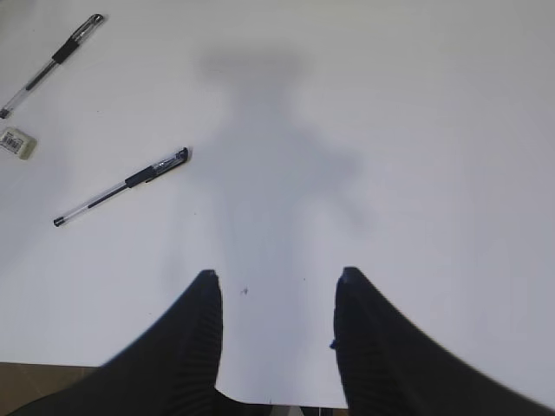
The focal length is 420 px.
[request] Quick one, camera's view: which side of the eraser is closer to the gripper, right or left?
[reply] Right
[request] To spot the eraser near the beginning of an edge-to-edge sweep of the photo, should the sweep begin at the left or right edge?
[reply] Left
